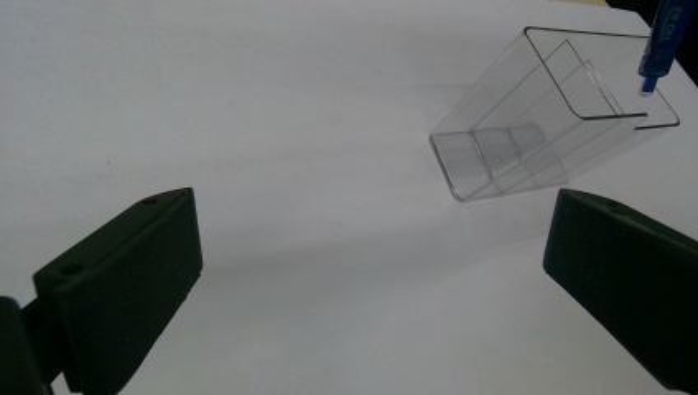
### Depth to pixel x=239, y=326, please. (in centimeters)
18.1cm, roughly.

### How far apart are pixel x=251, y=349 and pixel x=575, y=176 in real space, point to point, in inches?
~10.7in

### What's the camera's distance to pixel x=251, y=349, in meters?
Roughly 0.178m.

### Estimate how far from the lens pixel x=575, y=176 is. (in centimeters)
Approximately 28.6cm.

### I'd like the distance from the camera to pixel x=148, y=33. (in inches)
Approximately 9.3in.

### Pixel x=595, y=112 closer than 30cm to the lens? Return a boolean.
true

